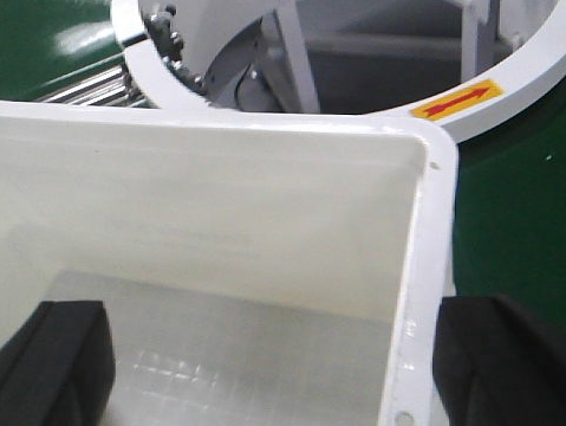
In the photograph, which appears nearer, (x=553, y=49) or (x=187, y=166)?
(x=187, y=166)

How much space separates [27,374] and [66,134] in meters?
0.320

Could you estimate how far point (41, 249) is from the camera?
52.1 cm

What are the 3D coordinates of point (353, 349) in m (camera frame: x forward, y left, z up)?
(0.455, -0.054, -0.104)

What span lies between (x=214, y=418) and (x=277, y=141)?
231mm

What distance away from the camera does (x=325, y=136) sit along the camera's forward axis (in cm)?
31.8

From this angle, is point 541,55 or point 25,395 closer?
point 25,395

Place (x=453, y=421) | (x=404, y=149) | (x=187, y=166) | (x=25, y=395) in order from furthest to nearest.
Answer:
(x=187, y=166), (x=404, y=149), (x=453, y=421), (x=25, y=395)

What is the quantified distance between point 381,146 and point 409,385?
0.130 m

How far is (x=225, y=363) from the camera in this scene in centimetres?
46.9

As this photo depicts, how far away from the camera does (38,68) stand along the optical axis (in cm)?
77.3

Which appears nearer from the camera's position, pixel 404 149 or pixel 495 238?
pixel 404 149

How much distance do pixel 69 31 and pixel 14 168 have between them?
44.8cm

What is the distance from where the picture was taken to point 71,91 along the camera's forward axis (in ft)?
2.437

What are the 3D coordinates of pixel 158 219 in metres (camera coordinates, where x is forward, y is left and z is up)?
(0.436, 0.092, -0.005)

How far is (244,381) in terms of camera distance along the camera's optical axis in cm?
45.9

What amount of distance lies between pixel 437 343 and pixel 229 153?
252mm

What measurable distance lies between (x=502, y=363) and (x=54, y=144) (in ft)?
1.189

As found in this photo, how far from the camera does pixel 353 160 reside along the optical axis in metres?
0.325

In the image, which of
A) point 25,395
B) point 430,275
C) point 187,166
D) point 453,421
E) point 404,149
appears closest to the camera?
point 25,395

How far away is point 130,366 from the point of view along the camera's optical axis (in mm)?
482

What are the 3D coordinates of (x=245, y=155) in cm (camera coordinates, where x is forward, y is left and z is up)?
(34.9, 2.2, 3.4)

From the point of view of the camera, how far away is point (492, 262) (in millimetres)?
496
